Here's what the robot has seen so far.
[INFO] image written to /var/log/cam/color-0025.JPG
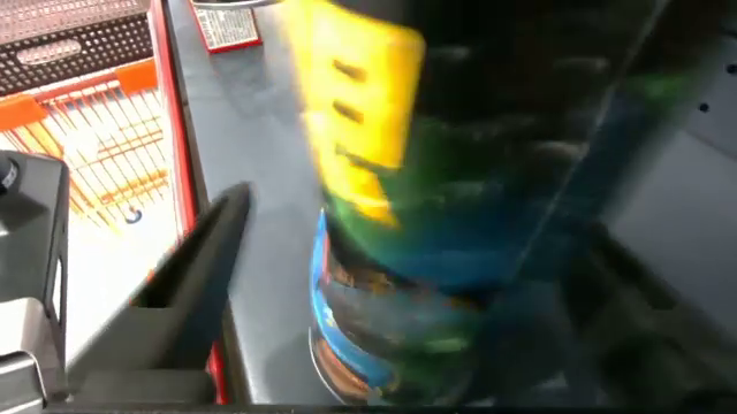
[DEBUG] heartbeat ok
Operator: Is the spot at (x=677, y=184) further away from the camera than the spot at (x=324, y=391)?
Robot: yep
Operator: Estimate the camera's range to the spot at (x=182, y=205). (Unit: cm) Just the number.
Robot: 22.1
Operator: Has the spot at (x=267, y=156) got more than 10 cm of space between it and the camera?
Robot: yep
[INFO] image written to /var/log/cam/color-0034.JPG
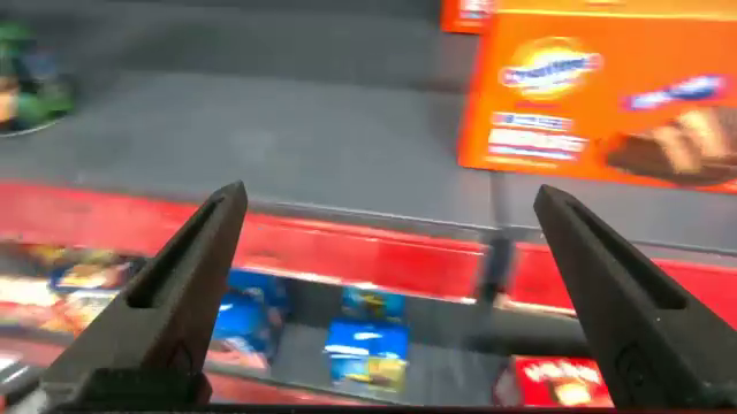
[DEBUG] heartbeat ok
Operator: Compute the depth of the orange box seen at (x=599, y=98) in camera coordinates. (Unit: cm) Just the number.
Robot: 18.4
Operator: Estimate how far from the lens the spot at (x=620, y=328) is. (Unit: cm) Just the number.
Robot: 8.1
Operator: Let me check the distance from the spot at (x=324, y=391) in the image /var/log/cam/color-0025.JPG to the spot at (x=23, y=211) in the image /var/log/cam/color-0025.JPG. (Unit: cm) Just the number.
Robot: 40.8
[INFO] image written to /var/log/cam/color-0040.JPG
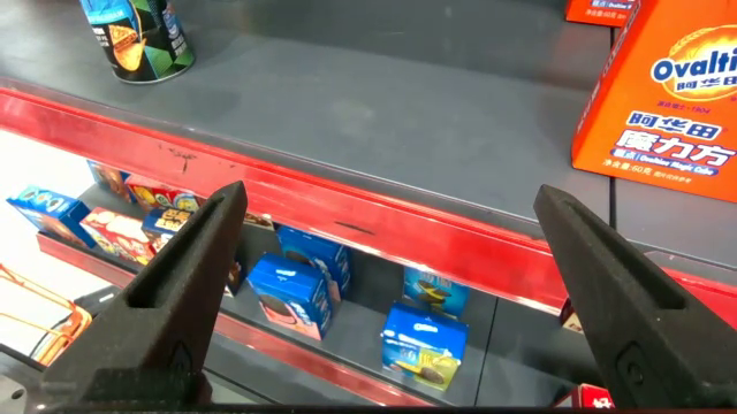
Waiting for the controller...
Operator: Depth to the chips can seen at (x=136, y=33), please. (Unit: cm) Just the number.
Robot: 27.3
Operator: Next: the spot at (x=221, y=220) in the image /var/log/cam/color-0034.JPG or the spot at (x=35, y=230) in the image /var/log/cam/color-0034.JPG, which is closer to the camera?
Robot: spot at (x=221, y=220) in the image /var/log/cam/color-0034.JPG
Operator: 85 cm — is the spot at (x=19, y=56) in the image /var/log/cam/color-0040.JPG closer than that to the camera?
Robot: yep
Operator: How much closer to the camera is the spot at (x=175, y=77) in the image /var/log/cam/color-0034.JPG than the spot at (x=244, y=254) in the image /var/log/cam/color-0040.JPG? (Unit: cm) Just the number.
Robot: 32.9
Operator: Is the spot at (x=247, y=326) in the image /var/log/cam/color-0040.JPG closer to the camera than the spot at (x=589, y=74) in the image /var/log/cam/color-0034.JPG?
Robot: nope
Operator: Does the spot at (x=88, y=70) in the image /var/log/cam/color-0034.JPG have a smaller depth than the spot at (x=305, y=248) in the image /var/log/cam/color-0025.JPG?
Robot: nope
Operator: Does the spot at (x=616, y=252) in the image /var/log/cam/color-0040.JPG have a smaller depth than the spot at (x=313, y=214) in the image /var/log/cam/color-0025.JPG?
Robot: yep
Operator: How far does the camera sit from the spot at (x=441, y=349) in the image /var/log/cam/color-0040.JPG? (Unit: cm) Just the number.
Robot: 41.6
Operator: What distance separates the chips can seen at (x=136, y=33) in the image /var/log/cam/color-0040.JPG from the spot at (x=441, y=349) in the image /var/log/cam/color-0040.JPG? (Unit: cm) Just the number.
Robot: 40.4
